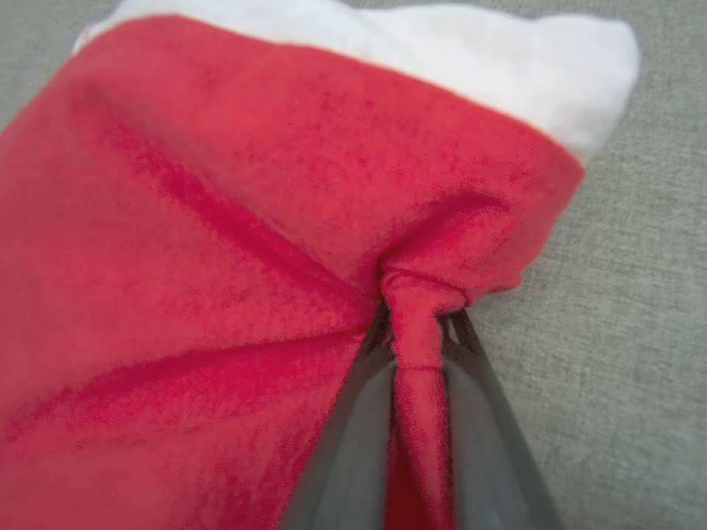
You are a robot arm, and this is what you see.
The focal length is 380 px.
Question: Compute the depth of the spot at (x=533, y=337) in camera coordinates.
Answer: I'd estimate 9.0 centimetres.

Question: Please report the distance between the lens and the spot at (x=543, y=417).
Answer: Around 8.4 centimetres.

Question: So how far away from us is the spot at (x=550, y=431) in this picture?
Answer: That's 8.3 centimetres.

Question: Is the spot at (x=693, y=270) less than 15 centimetres away from where the picture was taken? (Y/N)
Answer: Y

Question: what's the real distance the spot at (x=693, y=270) to the spot at (x=615, y=175)
Answer: Around 3.3 centimetres.

Question: How far apart are the spot at (x=533, y=337) and the spot at (x=543, y=417) in real space, point to point?
Answer: roughly 1.9 centimetres

